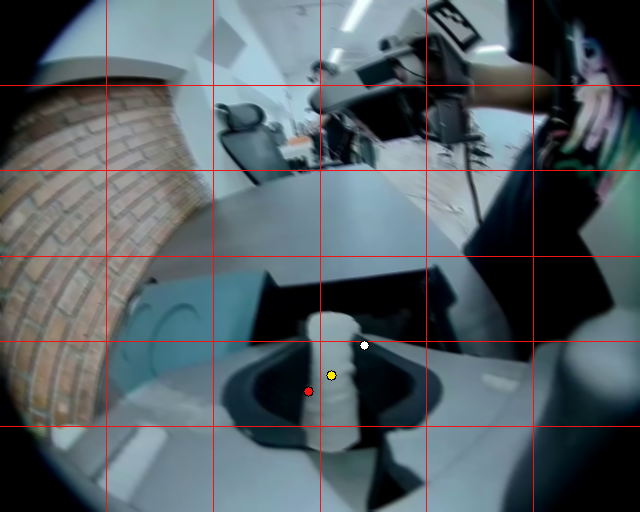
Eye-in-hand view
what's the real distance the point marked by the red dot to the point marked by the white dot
2.2 in

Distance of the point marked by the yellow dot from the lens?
3.7 in

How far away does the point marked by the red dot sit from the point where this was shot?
3.6 in

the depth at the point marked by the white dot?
3.6 in

